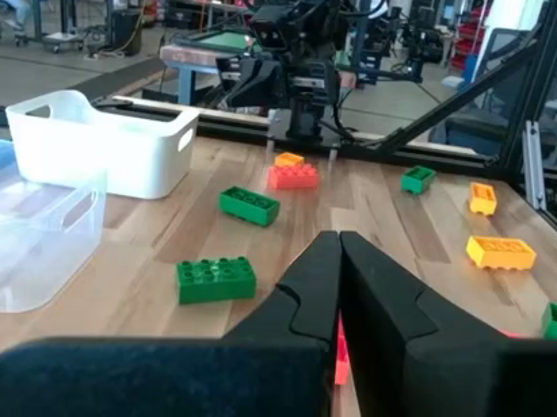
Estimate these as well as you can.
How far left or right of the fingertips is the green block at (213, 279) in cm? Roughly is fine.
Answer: 9 left
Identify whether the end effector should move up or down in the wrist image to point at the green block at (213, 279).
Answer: down
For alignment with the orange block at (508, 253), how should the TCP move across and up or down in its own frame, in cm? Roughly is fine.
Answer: 21 right, 18 down
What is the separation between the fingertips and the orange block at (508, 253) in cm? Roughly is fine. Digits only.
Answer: 42
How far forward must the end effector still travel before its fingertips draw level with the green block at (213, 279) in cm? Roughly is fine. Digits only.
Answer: 21
